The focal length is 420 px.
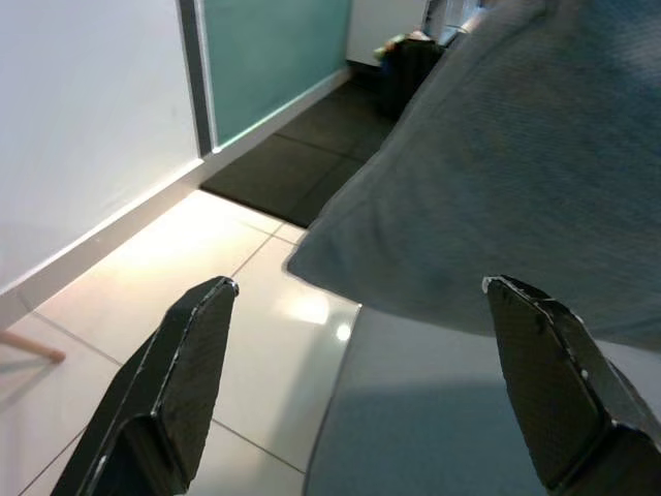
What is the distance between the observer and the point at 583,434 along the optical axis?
0.233 feet

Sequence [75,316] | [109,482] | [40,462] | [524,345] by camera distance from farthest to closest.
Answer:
[75,316]
[40,462]
[524,345]
[109,482]

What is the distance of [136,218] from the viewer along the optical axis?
115.6 centimetres

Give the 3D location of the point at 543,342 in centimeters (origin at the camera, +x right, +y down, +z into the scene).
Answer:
(4.2, 1.9, 8.4)

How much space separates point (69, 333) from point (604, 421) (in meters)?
1.098

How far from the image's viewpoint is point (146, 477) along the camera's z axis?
6.9cm

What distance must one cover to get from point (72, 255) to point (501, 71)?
3.714 feet

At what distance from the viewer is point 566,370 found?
0.076 meters

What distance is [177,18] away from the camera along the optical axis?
1033 mm

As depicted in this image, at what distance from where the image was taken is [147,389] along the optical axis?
0.230ft

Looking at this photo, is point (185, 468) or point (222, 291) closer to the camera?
point (185, 468)

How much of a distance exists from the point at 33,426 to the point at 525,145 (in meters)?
1.011

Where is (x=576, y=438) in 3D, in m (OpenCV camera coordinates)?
(0.042, 0.033, 0.073)

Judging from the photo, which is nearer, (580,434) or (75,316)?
(580,434)

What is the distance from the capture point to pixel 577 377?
73 mm

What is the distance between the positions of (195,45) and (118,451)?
124.4cm

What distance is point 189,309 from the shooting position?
87 mm

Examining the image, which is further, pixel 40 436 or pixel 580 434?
pixel 40 436

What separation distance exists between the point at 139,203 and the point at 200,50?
1.461 ft

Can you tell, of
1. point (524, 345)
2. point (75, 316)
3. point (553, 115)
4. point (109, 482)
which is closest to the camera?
point (109, 482)

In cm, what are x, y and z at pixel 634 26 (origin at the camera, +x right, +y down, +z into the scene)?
(7.0, -5.2, 9.8)

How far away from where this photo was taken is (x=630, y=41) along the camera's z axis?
0.328 ft

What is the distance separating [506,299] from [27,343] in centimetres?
100.8
